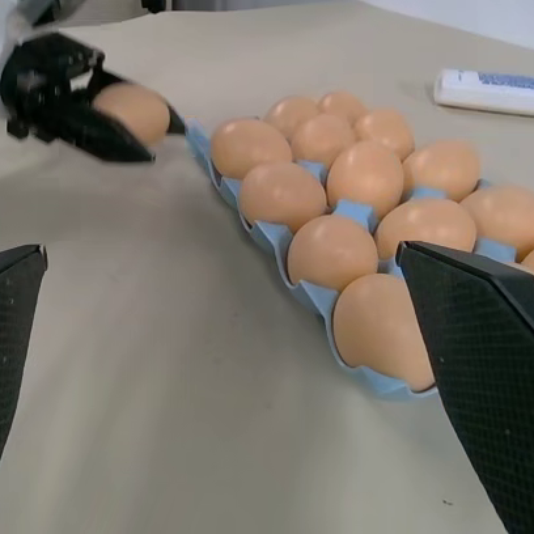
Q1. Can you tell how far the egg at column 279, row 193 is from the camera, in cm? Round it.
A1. About 27 centimetres

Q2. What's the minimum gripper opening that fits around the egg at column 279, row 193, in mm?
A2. About 46 millimetres

